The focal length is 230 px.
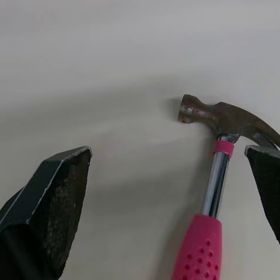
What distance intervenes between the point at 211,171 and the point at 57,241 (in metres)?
0.096

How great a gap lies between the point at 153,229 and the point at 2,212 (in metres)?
0.082

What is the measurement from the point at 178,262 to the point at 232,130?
8.3 cm

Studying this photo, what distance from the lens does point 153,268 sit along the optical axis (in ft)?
0.366

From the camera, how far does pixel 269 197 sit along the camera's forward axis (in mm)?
80

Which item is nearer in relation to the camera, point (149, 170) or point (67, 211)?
point (67, 211)

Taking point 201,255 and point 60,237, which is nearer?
point 60,237

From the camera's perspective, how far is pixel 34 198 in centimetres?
5.9

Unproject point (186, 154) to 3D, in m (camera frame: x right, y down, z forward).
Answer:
(0.029, 0.009, 0.144)

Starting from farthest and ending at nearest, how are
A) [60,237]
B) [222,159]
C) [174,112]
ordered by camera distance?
[174,112] → [222,159] → [60,237]

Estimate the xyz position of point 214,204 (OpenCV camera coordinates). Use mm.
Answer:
(41, 35, 122)

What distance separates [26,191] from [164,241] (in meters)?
0.082

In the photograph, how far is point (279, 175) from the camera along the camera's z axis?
0.242 feet

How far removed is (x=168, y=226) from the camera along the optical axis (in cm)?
12.2

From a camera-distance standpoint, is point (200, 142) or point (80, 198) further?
point (200, 142)

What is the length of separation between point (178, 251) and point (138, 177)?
45 mm

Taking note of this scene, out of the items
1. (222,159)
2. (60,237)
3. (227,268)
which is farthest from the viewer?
(222,159)

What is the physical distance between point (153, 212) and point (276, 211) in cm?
6.6

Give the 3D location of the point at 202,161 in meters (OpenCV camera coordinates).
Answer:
(0.039, 0.013, 0.141)

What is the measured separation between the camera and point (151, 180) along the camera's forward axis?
5.35 inches

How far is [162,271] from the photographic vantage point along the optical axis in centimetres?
11.2

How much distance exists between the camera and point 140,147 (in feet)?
0.483

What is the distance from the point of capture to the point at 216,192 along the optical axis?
126mm
